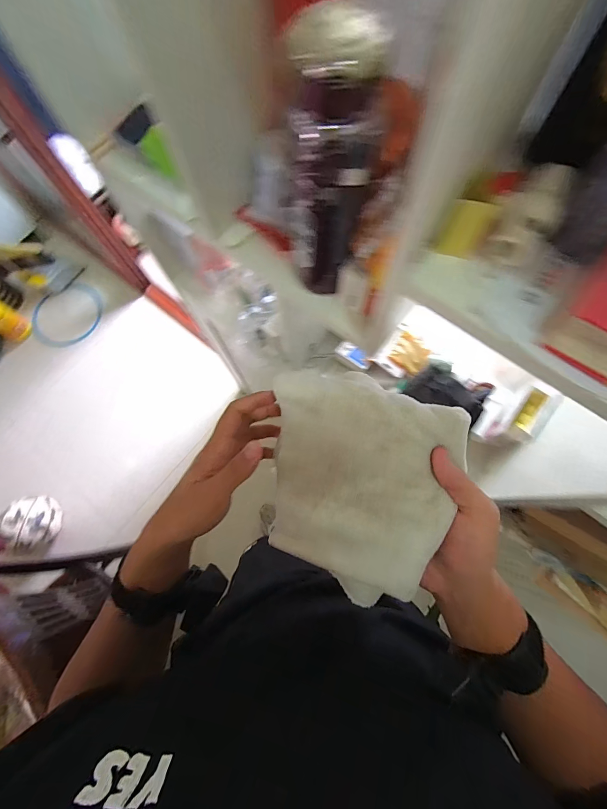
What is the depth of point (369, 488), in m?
0.279
